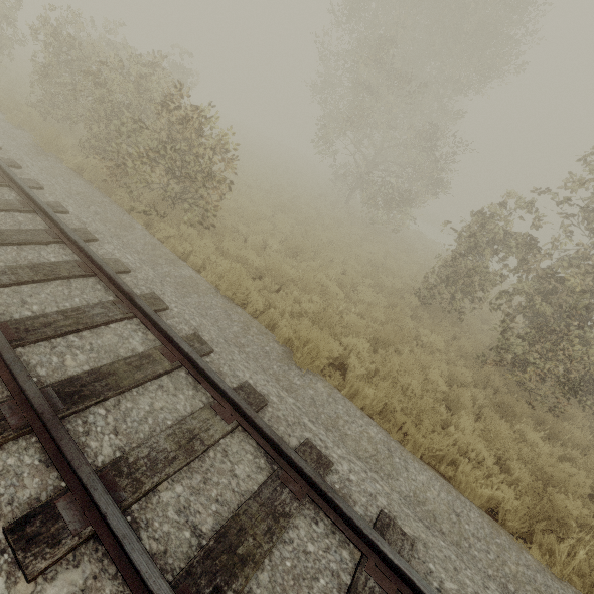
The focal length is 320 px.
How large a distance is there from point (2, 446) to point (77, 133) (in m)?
13.1

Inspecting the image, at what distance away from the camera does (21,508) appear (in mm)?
2297

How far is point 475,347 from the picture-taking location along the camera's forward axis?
9.70m

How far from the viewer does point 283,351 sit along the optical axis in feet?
17.9

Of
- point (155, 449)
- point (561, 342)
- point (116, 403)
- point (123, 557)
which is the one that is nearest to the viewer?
point (123, 557)

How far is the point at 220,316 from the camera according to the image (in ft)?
18.0

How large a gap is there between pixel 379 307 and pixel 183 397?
23.1 ft

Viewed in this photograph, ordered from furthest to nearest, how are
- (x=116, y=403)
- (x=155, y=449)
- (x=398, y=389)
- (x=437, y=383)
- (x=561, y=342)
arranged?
(x=561, y=342) → (x=437, y=383) → (x=398, y=389) → (x=116, y=403) → (x=155, y=449)

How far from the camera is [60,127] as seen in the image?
1138cm

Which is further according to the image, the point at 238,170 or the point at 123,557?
the point at 238,170

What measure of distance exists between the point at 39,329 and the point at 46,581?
94.8 inches

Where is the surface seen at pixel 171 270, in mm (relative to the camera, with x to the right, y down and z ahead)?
(-2395, -512, 6075)

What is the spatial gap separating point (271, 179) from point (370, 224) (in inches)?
280

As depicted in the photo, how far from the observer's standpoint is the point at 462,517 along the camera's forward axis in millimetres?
4109

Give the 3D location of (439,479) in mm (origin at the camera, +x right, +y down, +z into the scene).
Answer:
(1964, 2521, 4563)

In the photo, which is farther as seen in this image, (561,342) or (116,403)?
(561,342)

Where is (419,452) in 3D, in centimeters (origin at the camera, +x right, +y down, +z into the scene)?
(186, 237, 503)

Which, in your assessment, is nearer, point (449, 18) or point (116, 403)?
point (116, 403)

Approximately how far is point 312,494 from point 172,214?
27.1ft

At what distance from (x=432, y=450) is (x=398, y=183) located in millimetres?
16861

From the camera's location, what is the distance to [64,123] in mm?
11637

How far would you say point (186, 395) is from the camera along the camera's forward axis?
12.1ft

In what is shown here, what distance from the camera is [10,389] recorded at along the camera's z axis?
2.85m
